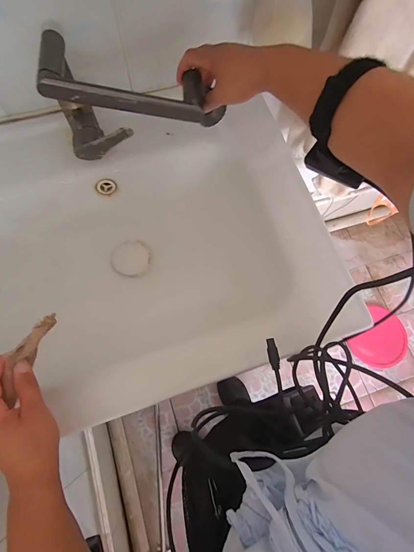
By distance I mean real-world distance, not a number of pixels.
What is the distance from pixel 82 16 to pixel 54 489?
553 mm

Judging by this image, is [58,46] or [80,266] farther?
[80,266]

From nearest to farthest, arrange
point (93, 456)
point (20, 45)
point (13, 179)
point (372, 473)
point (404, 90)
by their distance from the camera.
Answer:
point (372, 473)
point (404, 90)
point (20, 45)
point (13, 179)
point (93, 456)

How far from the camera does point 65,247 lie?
0.507m

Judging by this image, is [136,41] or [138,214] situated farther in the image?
[138,214]

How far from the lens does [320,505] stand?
7.82 inches

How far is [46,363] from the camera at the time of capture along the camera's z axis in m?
0.445

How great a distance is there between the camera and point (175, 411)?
1149 mm

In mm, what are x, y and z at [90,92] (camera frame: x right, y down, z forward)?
(-135, -213, 356)

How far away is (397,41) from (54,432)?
625mm

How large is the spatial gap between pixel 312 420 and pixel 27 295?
1.418 feet

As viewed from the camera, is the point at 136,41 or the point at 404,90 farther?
the point at 136,41

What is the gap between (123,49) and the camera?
1.484ft

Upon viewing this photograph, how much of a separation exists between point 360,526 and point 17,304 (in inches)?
18.84

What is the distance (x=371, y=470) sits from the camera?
202 mm

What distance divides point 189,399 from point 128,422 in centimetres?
23.1

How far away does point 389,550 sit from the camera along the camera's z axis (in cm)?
15.6

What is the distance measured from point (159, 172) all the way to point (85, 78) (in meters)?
0.173

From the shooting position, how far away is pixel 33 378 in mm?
326

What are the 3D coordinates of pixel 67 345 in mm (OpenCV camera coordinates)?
(-218, 108, 480)

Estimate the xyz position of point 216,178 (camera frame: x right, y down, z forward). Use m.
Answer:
(0.016, -0.169, 0.531)

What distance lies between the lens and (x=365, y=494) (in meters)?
0.189

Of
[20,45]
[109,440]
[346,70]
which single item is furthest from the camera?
[109,440]
